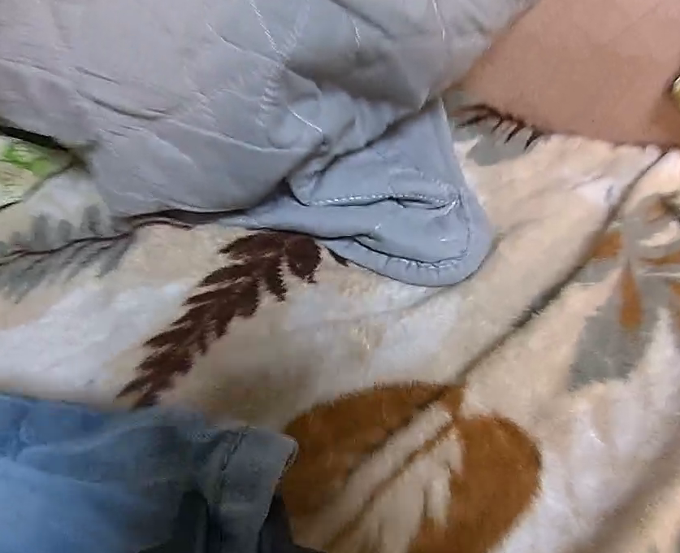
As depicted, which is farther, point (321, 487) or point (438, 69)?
point (438, 69)

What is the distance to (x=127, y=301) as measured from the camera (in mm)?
238

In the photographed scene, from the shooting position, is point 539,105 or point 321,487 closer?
point 321,487

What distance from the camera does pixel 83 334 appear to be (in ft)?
0.751

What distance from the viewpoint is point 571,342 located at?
0.708 ft

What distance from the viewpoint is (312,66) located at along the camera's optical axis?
0.208m

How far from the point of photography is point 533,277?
23.9 cm

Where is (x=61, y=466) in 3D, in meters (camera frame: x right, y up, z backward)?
(-0.092, -0.062, -0.139)

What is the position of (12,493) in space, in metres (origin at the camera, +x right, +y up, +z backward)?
(-0.114, -0.074, -0.136)

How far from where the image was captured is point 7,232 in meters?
0.285

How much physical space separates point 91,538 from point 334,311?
14.1 cm

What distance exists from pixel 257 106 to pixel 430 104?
0.135m

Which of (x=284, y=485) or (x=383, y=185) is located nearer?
(x=284, y=485)

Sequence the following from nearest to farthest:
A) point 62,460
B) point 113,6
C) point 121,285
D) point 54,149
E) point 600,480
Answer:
point 62,460
point 600,480
point 113,6
point 121,285
point 54,149

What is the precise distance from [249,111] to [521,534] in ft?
0.667

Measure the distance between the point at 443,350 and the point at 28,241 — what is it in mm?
255

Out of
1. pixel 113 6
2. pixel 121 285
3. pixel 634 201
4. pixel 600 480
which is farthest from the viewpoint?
pixel 634 201

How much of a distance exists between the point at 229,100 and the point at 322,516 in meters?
0.175

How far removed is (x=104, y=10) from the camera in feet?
0.647

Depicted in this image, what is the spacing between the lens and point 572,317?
0.223m

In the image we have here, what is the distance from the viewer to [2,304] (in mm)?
245

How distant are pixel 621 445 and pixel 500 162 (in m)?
0.178

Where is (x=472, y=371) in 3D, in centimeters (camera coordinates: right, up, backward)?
(5.8, -3.8, -20.7)
